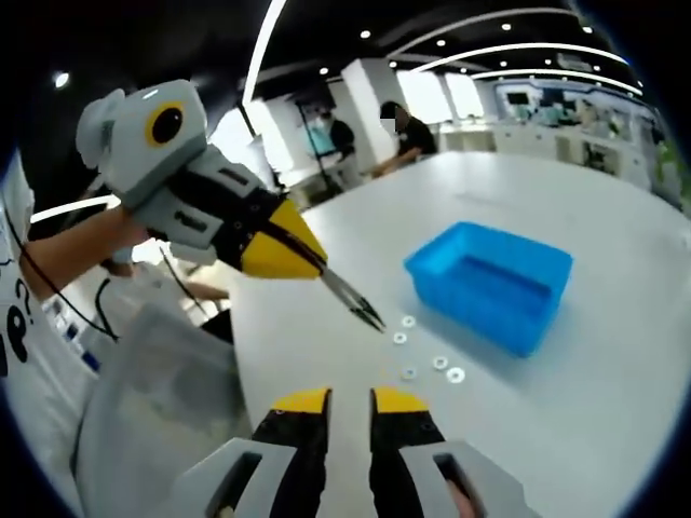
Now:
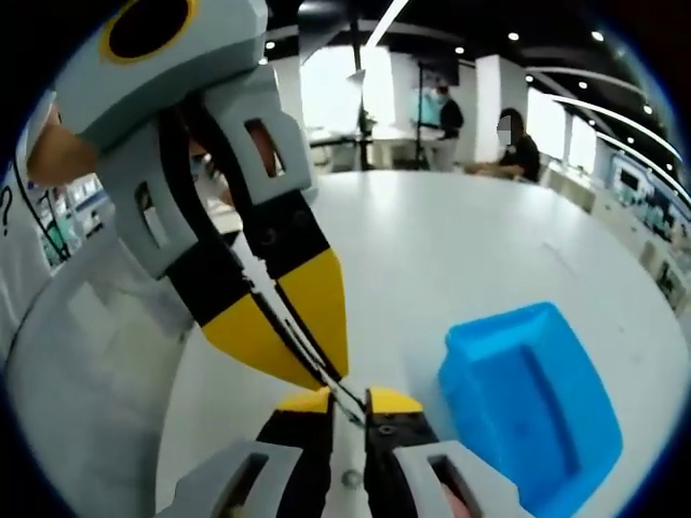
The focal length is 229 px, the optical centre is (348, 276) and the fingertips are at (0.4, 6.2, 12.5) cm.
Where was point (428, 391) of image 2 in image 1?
[416, 306]
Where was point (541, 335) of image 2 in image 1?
[468, 241]
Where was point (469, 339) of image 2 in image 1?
[421, 263]
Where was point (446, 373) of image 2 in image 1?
[420, 288]
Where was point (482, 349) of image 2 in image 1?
[435, 266]
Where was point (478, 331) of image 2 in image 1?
[424, 256]
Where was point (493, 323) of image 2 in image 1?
[429, 247]
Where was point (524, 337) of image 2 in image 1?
[460, 251]
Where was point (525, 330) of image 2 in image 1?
[456, 245]
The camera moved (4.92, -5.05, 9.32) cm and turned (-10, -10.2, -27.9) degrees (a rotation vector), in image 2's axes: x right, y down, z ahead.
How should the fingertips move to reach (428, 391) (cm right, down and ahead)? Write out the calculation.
In image 1: (416, 306)
Lens distortion: too large to triangulate
Estimated depth ≈ 15.7 cm
Right of the camera ≈ 6.3 cm
Down from the camera ≈ 9.1 cm
From the fingertips = (right, down, depth) - fingertips = (6.3, 9.1, 15.7) - (0.4, 6.2, 12.5) = (5.9, 2.9, 3.2) cm
If I closed now, would that point be between the fingertips? no
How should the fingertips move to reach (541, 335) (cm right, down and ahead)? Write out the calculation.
In image 1: (468, 241)
Lens distortion: too large to triangulate
Estimated depth ≈ 14.5 cm
Right of the camera ≈ 17.2 cm
Down from the camera ≈ 5.2 cm
From the fingertips = (right, down, depth) - fingertips = (17.2, 5.2, 14.5) - (0.4, 6.2, 12.5) = (16.8, -1.0, 2.0) cm
If I closed now, would that point be between the fingertips? no
